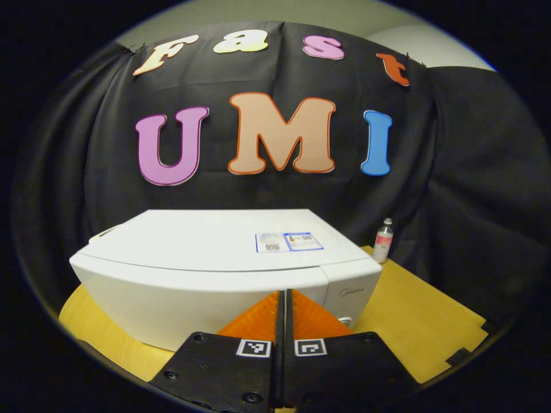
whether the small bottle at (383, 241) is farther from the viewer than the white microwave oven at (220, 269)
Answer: yep
